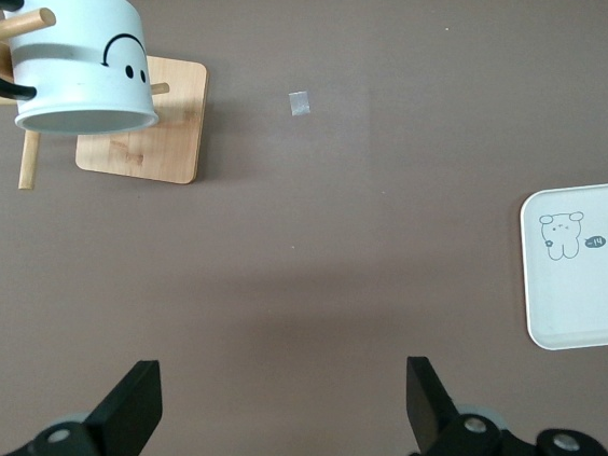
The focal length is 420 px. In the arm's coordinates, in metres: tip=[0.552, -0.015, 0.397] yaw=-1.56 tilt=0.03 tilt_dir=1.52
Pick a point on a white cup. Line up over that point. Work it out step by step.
White cup: pixel (80, 71)
Spot straight below the gripper: (313, 231)
Error right in the picture ≈ -0.141 m
Error up in the picture ≈ 0.147 m
Picture right, in the arm's axes = (cos(yaw), sin(yaw)) = (cos(-1.56), sin(-1.56)) = (0.011, -1.000)
Picture up, in the arm's axes = (-sin(yaw), cos(yaw)) = (1.000, 0.011)
Move = error right × picture right + error up × picture up = -0.141 × (0.011, -1.000) + 0.147 × (1.000, 0.011) = (0.145, 0.143) m
Goal = tip + move = (0.552, -0.015) + (0.145, 0.143) = (0.697, 0.128) m
Length of the move = √(0.145² + 0.143²) = 0.204 m
Already lined up (within 0.02 m)? 0.204 ≥ 0.02, so no
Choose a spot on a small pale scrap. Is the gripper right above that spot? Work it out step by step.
Small pale scrap: pixel (299, 98)
Spot straight below the gripper: (313, 231)
Error right in the picture ≈ -0.014 m
Error up in the picture ≈ 0.176 m
Picture right, in the arm's axes = (cos(yaw), sin(yaw)) = (cos(-1.56), sin(-1.56)) = (0.011, -1.000)
Picture up, in the arm's axes = (-sin(yaw), cos(yaw)) = (1.000, 0.011)
Move = error right × picture right + error up × picture up = -0.014 × (0.011, -1.000) + 0.176 × (1.000, 0.011) = (0.176, 0.016) m
Goal = tip + move = (0.552, -0.015) + (0.176, 0.016) = (0.728, 0.001) m
Length of the move = √(0.176² + 0.016²) = 0.177 m
Lined up (within 0.02 m)? 0.177 ≥ 0.02, so no
